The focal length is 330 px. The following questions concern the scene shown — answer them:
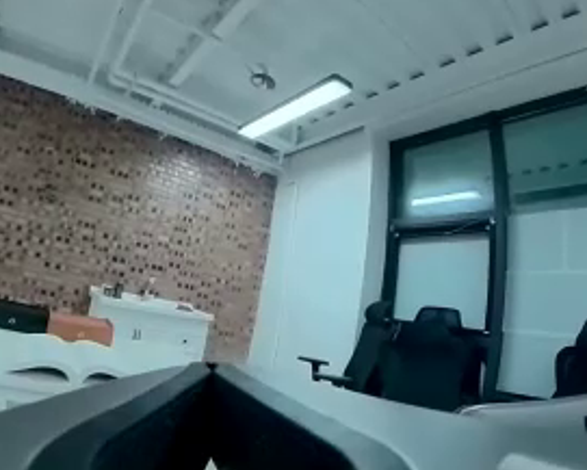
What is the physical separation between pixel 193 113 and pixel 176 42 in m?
0.73

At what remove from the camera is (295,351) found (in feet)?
10.12

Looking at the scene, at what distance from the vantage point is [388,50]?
2295 millimetres

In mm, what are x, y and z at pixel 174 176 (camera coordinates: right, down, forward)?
(-1161, -582, 3039)

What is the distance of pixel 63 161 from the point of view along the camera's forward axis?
2.32 meters

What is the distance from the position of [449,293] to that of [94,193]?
3070 mm

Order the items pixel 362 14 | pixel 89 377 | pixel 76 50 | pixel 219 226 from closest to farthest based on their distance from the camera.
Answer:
1. pixel 89 377
2. pixel 362 14
3. pixel 76 50
4. pixel 219 226

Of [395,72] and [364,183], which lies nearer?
[395,72]

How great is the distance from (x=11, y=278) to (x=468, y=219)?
3.65 metres

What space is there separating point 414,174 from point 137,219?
8.511 ft

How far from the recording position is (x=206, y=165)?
330.3 cm

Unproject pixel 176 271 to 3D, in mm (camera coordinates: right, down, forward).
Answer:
(-1119, 372, 3026)

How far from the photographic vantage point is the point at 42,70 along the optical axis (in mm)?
2135

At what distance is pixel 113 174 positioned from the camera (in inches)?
103.23

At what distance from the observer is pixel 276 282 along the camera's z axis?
11.559 ft

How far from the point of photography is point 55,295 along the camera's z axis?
2.25 metres

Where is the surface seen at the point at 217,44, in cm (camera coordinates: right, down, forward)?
(-47.9, -134.7, 204.0)

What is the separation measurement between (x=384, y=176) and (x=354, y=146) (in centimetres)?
40.3

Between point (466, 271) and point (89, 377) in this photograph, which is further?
point (466, 271)

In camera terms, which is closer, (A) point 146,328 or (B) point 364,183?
(A) point 146,328

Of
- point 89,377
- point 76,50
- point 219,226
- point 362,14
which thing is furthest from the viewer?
point 219,226

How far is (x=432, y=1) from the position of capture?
180.0 centimetres

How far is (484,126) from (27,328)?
320.6cm
